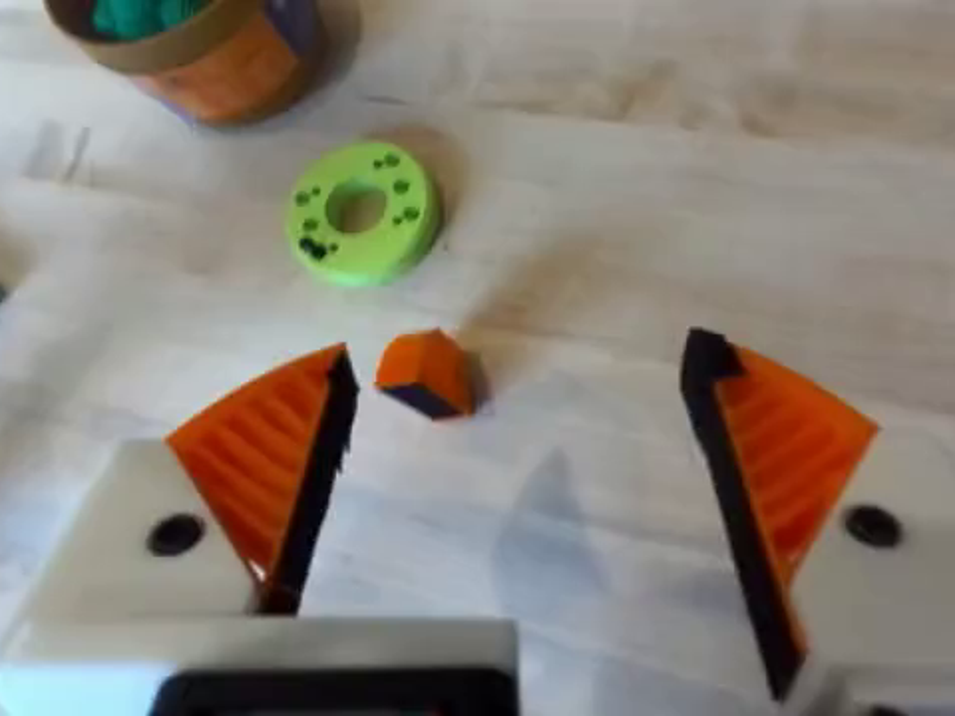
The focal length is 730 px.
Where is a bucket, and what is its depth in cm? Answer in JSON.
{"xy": [223, 66], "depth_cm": 41.2}
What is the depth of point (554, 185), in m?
0.414
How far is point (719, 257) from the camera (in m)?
0.382
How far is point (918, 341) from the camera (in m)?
0.350
